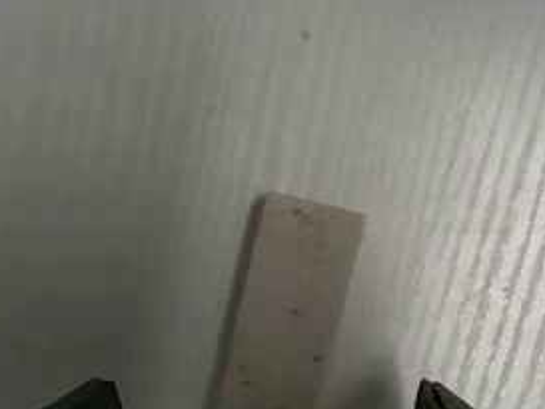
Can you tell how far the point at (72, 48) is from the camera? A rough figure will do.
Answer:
The depth is 7 inches.
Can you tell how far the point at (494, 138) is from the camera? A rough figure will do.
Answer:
The depth is 6 inches.
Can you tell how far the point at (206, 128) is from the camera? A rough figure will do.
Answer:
The depth is 7 inches.
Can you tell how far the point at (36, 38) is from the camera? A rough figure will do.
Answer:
The depth is 7 inches.
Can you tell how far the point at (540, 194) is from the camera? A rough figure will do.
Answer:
The depth is 6 inches.
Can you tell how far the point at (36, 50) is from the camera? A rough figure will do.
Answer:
The depth is 7 inches.
